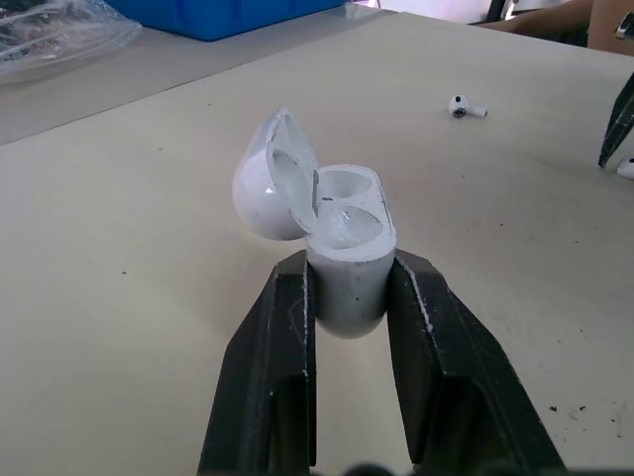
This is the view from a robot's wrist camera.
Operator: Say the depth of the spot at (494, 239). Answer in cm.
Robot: about 18.6 cm
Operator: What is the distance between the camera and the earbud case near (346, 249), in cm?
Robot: about 8.1 cm
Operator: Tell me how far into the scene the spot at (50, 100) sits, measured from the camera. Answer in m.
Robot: about 0.273 m
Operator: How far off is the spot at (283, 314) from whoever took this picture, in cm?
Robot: about 6.8 cm
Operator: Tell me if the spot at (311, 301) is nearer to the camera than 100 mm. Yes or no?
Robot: yes
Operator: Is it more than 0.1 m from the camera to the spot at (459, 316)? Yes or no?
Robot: no
